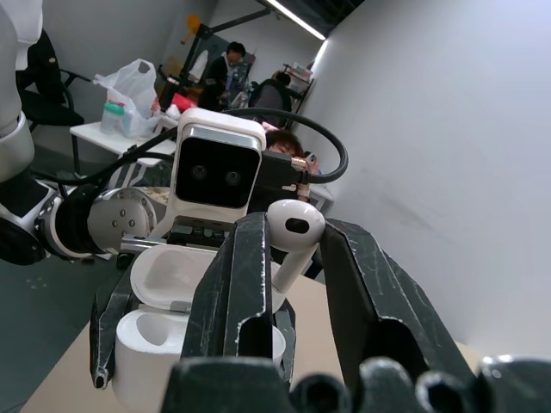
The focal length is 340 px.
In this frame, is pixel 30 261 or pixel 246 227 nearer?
pixel 246 227

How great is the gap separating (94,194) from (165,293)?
220mm

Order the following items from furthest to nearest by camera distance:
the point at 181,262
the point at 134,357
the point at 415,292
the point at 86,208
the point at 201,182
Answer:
the point at 86,208
the point at 201,182
the point at 181,262
the point at 134,357
the point at 415,292

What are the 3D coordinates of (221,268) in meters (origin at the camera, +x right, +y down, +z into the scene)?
(-0.010, 0.013, 0.069)

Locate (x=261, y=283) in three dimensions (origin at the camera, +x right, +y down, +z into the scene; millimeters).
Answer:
(-2, 15, 64)

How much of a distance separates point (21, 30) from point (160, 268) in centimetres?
24.0

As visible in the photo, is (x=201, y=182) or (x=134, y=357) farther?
(x=201, y=182)

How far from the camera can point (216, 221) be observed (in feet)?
0.584

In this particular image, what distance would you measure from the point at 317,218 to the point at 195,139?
81mm

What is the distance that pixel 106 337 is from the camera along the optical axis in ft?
0.344

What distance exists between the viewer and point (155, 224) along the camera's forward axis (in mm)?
256

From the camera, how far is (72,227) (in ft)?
0.952

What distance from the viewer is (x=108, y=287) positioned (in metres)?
0.128

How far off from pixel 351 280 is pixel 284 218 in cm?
3.6

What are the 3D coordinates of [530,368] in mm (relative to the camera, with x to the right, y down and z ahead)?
(36, 23, 47)

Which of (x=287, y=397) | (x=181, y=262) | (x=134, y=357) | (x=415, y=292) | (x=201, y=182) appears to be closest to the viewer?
(x=287, y=397)

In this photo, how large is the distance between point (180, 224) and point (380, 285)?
12.6 cm

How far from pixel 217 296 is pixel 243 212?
0.374 ft

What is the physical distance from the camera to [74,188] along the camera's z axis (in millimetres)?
304

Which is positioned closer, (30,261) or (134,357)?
(134,357)

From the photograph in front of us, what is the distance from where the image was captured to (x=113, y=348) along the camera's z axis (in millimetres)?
101

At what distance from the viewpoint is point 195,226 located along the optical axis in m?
0.173

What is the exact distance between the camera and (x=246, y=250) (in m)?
0.073
